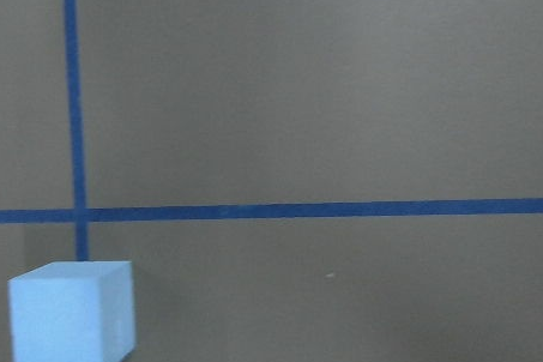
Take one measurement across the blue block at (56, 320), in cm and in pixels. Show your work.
True span: about 7.9 cm
Edges: (11, 320), (133, 320)
Apparent span = 133 - 11 = 122 px
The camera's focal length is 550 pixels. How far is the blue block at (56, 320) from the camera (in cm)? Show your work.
Depth = focal length * true span / apparent span = 550 * 7.9 / 122 = 35.6 cm
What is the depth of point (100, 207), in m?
0.41
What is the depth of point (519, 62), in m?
0.37
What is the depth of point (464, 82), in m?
0.38
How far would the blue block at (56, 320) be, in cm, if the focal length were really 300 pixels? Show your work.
Depth = focal length * true span / apparent span = 300 * 7.9 / 122 = 19.4 cm
